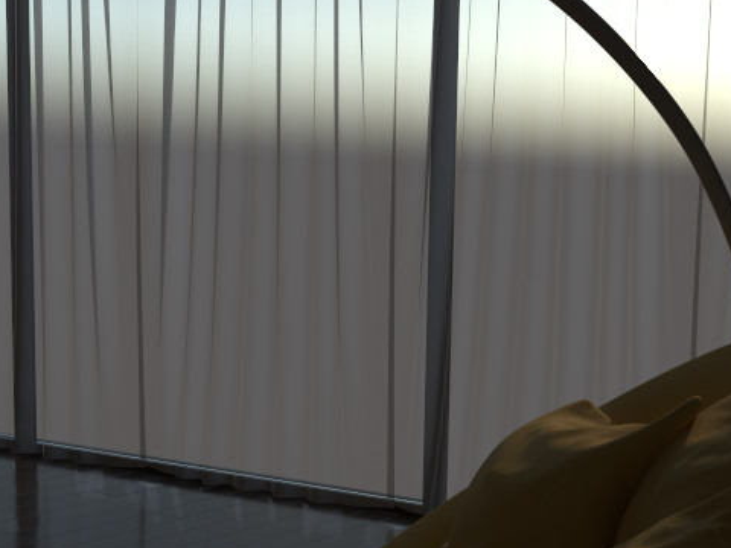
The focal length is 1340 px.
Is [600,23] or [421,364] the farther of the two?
[421,364]

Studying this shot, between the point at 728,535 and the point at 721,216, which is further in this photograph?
the point at 721,216

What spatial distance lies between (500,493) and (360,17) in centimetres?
267

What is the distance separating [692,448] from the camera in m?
1.98

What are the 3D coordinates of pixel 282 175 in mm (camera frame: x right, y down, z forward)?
(-269, -331, 4790)

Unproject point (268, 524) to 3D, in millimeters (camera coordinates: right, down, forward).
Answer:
(-315, 830, 4575)

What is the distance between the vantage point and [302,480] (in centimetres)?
489

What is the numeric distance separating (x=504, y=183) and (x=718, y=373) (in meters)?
1.92

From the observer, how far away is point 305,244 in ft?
15.8

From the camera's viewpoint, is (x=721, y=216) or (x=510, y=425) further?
(x=510, y=425)

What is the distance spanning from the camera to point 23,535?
4472 mm

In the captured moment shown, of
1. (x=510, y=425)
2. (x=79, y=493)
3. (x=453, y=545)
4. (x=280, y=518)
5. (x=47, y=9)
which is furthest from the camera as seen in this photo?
(x=47, y=9)

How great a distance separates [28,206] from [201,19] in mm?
1096

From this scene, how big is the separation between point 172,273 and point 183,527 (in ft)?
3.30

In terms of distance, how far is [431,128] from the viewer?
442 cm

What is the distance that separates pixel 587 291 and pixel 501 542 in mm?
2150

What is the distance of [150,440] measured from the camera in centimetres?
526

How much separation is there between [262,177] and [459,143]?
783 mm

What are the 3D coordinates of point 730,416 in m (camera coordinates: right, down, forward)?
(0.58, 0.23, 2.11)

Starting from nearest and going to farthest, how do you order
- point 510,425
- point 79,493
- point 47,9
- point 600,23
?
point 600,23, point 510,425, point 79,493, point 47,9

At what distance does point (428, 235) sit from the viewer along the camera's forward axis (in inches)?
175

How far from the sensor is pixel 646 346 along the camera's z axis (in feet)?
13.3

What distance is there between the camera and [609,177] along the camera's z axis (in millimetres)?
4103
